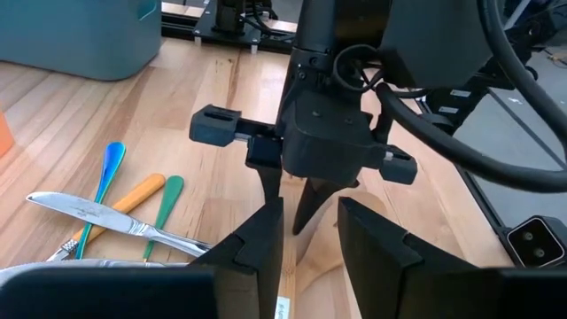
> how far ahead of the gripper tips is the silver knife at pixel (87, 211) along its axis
12.4 centimeters
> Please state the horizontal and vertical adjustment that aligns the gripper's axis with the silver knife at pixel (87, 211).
left: 18.6 centimeters, down: 7.1 centimeters
